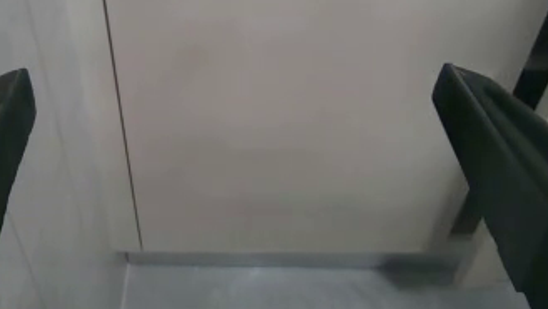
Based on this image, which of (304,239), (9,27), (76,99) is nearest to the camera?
(9,27)

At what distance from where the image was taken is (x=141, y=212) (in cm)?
68.7

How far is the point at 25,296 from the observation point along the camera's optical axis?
35.8 centimetres

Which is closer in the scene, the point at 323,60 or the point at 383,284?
the point at 323,60

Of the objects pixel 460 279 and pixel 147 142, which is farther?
pixel 460 279

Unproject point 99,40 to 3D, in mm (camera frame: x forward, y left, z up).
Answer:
(487, 165, 107)

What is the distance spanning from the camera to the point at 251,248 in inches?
30.07

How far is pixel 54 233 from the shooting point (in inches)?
16.61

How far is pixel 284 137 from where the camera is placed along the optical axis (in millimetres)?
604

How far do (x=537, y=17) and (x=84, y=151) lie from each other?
444 millimetres

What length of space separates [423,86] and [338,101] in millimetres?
85

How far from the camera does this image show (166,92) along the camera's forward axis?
1.777 feet

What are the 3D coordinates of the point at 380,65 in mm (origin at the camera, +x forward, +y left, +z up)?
(541, -100, 87)

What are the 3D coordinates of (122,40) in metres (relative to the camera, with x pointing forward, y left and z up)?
(0.490, 0.143, 0.107)

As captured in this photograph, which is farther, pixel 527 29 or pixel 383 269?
pixel 383 269

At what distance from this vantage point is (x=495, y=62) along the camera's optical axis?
0.551 meters

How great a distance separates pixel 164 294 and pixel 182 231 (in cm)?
10.9

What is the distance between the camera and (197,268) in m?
0.796

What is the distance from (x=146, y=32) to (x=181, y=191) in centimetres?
23.6

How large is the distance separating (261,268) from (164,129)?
316 mm

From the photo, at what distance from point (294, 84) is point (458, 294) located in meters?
0.464

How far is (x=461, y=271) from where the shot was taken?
32.28 inches

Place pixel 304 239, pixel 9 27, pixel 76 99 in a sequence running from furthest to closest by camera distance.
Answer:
pixel 304 239, pixel 76 99, pixel 9 27
